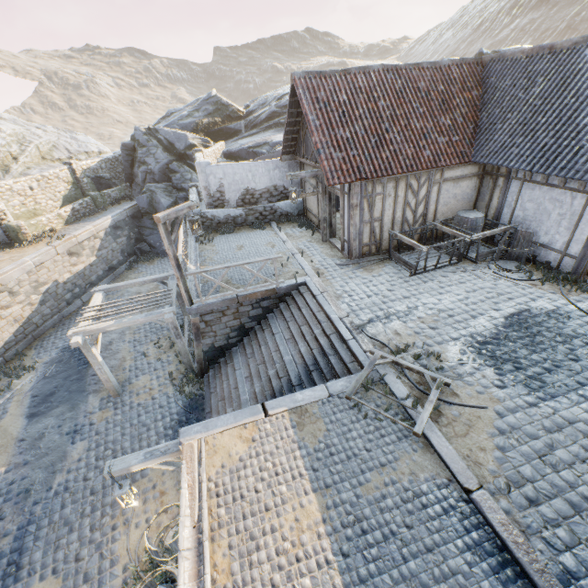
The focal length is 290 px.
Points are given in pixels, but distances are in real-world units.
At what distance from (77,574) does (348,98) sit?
15.1 m

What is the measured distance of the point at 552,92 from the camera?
29.0 ft

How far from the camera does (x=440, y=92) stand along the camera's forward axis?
1087 cm

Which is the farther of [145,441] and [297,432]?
[145,441]

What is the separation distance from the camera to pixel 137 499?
6.11 m

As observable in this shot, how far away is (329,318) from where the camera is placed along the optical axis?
8477 millimetres

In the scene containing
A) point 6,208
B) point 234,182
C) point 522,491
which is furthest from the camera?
point 6,208

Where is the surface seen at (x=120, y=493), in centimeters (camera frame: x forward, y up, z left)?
(574, -390, 338)

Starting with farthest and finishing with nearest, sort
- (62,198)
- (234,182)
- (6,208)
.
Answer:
(62,198)
(6,208)
(234,182)

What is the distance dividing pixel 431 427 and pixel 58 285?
18.2 m

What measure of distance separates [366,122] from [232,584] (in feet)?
39.1

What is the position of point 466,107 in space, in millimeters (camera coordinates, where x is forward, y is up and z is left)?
(10844, 6862, -6354)

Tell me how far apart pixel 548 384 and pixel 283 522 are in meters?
5.76

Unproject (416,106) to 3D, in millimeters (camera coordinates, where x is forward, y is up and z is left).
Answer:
(10477, 6695, -4371)

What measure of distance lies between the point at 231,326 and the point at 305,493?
651cm

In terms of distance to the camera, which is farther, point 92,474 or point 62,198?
point 62,198

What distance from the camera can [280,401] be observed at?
6.20m

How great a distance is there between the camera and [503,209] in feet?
34.4

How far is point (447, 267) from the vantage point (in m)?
10.1

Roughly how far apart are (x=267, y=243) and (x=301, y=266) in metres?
3.05

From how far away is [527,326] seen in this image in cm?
739

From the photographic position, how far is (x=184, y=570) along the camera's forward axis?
157 inches

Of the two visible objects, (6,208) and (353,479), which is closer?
(353,479)
